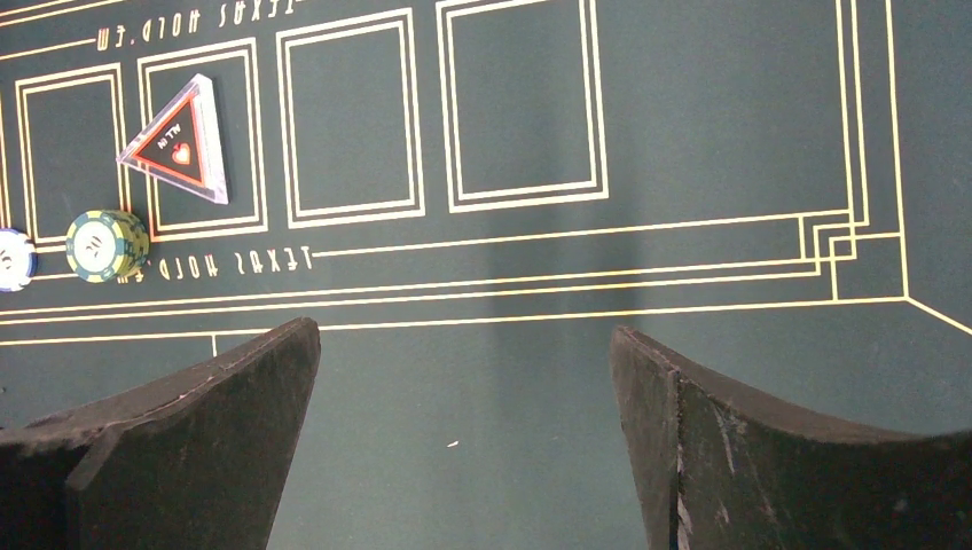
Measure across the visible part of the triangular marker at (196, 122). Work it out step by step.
Real size ≈ 5.9 cm
Edges: (171, 183), (212, 86)
Apparent size = √((212 - 171)² + (183 - 86)²) = 105 px
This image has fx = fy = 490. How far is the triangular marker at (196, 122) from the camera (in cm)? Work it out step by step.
Distance from the camera = focal length · real size / apparent size = 490 · 5.9 / 105 = 27.5 cm
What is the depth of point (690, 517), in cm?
9.0
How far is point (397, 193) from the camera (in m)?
0.26
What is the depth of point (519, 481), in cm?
24.6
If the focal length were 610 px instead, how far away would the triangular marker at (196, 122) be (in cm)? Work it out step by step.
Distance from the camera = focal length · real size / apparent size = 610 · 5.9 / 105 = 34.3 cm
